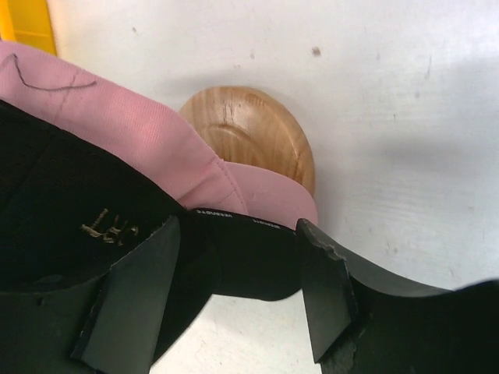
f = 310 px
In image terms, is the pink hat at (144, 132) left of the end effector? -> yep
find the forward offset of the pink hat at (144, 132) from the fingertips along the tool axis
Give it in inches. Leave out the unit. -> 1.4
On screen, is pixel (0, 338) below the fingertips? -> yep
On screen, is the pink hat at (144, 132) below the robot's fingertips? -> nope
